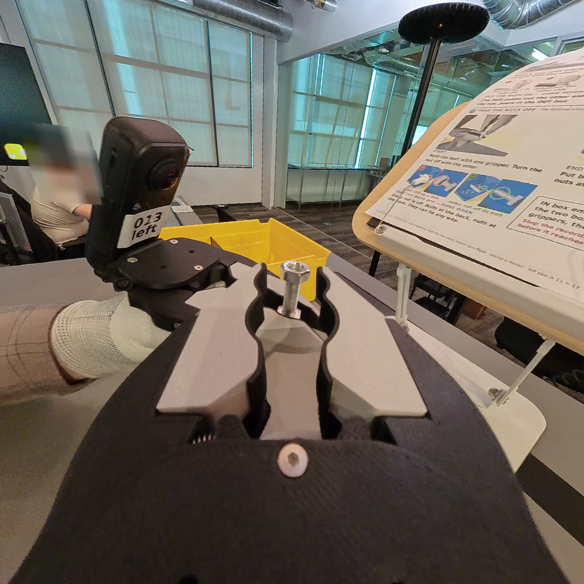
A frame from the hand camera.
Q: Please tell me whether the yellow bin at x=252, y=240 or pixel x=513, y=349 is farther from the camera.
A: pixel x=513, y=349
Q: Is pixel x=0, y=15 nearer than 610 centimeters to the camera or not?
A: yes
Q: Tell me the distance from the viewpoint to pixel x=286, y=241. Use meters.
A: 0.516 meters
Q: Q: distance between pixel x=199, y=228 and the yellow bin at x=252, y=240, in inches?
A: 4.6 inches
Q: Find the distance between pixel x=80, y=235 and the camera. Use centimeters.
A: 161.9 centimeters
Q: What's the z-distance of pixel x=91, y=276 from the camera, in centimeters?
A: 47.8 centimeters
